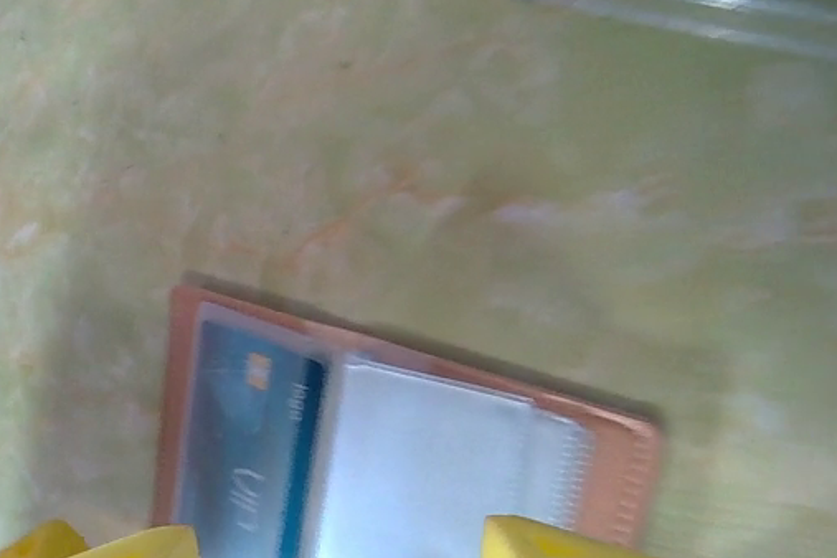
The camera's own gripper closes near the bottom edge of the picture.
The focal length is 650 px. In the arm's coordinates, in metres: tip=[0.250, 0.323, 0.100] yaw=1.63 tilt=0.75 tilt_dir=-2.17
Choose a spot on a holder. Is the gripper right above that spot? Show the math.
Holder: pixel (611, 472)
Going straight down, the gripper lands at: (536, 441)
Gap right in the image: about 0.017 m
Gap up in the image: about -0.006 m
Image right, in the arm's axes = (cos(yaw), sin(yaw)) = (cos(1.63), sin(1.63)) = (-0.059, 0.998)
Image up, in the arm's axes = (-sin(yaw), cos(yaw)) = (-0.998, -0.059)
Move = gap right * image right + gap up * image up = 0.017 * (-0.059, 0.998) + (-0.006) * (-0.998, -0.059) = (0.005, 0.017) m
New position = tip + move = (0.250, 0.323) + (0.005, 0.017) = (0.255, 0.340) m
Distance to move = sqrt(0.005^2 + 0.017^2) = 0.018 m
Lined up (within 0.02 m)? 0.018 < 0.02, so yes
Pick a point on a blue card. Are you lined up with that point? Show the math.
Blue card: pixel (253, 448)
Going straight down, the gripper lands at: (536, 441)
Gap right in the image: about -0.094 m
Gap up in the image: about -0.012 m
Image right, in the arm's axes = (cos(yaw), sin(yaw)) = (cos(1.63), sin(1.63)) = (-0.059, 0.998)
Image up, in the arm's axes = (-sin(yaw), cos(yaw)) = (-0.998, -0.059)
Move = gap right * image right + gap up * image up = -0.094 * (-0.059, 0.998) + (-0.012) * (-0.998, -0.059) = (0.018, -0.093) m
New position = tip + move = (0.250, 0.323) + (0.018, -0.093) = (0.268, 0.230) m
Distance to move = sqrt(0.018^2 + (-0.093)^2) = 0.095 m
Lined up (within 0.02 m)? 0.095 >= 0.02, so no
